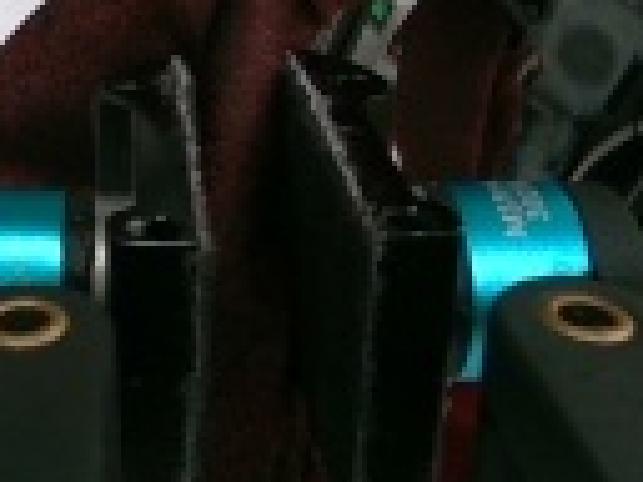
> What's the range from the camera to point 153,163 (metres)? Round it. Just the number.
0.09
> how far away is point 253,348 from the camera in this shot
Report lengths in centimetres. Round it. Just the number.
10
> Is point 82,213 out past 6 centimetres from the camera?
yes
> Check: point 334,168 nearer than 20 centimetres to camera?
yes
